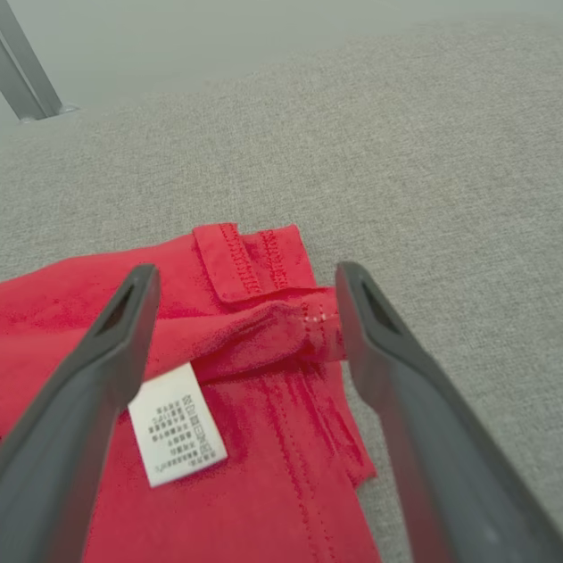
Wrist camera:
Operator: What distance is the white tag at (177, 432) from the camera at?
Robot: approximately 14.0 centimeters
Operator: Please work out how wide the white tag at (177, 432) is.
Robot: approximately 2.6 centimeters
